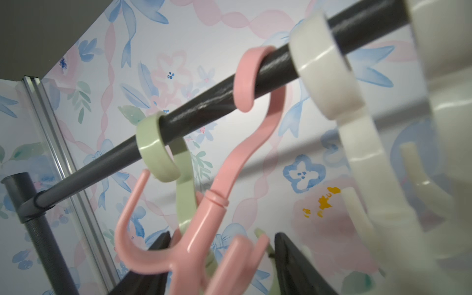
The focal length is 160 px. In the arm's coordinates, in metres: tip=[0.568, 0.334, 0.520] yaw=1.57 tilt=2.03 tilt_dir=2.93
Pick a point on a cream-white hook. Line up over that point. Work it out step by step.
Cream-white hook: pixel (329, 84)
Where the gripper would land: (226, 241)
Offset right in the image: about 0.065 m
Offset up in the image: about -0.033 m, after correcting for the viewing angle (in raw pixels, the point is above the landing spot)
Image right, in the arm's axes = (cos(yaw), sin(yaw)) = (cos(1.57), sin(1.57)) = (0.001, 1.000)
Image up, in the arm's axes = (-sin(yaw), cos(yaw)) = (-1.000, 0.001)
Move = offset right * image right + offset up * image up = 0.065 * (0.001, 1.000) + (-0.033) * (-1.000, 0.001) = (0.033, 0.065) m
New position = tip + move = (0.568, 0.334) + (0.033, 0.065) = (0.601, 0.399) m
Length of the move = sqrt(0.033^2 + 0.065^2) = 0.073 m
Lined up before moving (within 0.02 m)? 0.073 >= 0.02, so no
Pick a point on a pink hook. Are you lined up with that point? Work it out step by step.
Pink hook: pixel (212, 212)
Where the gripper would land: (226, 241)
Offset right in the image: about 0.002 m
Offset up in the image: about -0.020 m, after correcting for the viewing angle (in raw pixels, the point is above the landing spot)
Image right, in the arm's axes = (cos(yaw), sin(yaw)) = (cos(1.57), sin(1.57)) = (0.001, 1.000)
Image up, in the arm's axes = (-sin(yaw), cos(yaw)) = (-1.000, 0.001)
Move = offset right * image right + offset up * image up = 0.002 * (0.001, 1.000) + (-0.020) * (-1.000, 0.001) = (0.020, 0.002) m
New position = tip + move = (0.568, 0.334) + (0.020, 0.002) = (0.588, 0.336) m
Length of the move = sqrt(0.020^2 + 0.002^2) = 0.02010 m
Lined up (within 0.02 m)? 0.02010 >= 0.02, so no
